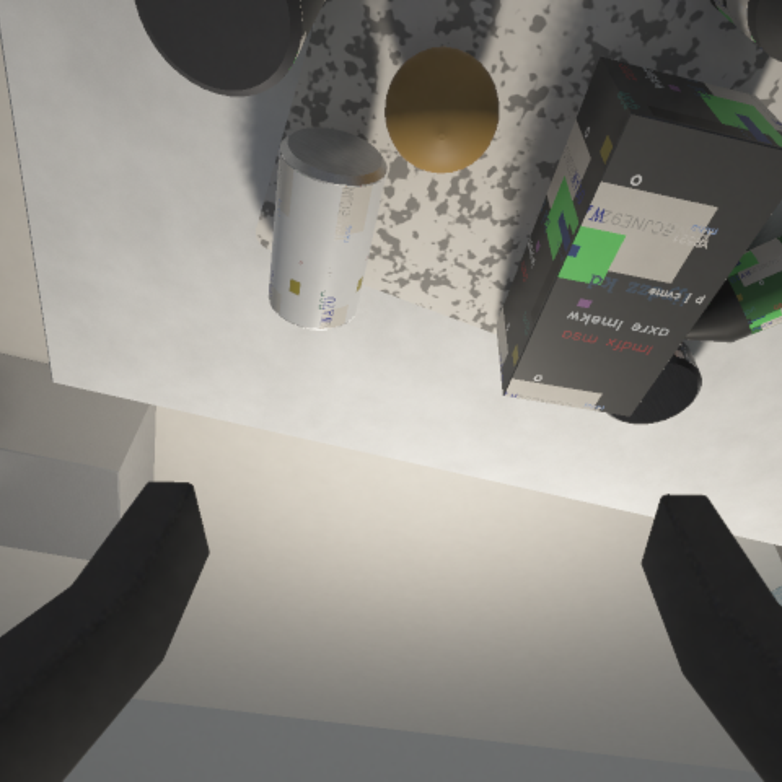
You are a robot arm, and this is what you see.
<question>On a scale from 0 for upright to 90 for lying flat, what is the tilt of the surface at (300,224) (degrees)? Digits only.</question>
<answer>66</answer>
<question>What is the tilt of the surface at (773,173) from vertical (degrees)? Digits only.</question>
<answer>90</answer>
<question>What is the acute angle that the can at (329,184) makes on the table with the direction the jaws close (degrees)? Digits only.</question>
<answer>76</answer>
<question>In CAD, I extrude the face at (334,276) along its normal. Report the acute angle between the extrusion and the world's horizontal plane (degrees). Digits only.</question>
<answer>66</answer>
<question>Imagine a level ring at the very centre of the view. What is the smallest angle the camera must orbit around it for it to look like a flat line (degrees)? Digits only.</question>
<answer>44</answer>
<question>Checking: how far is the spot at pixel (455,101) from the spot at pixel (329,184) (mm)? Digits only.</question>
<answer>85</answer>
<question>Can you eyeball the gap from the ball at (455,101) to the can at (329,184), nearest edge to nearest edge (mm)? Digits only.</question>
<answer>14</answer>
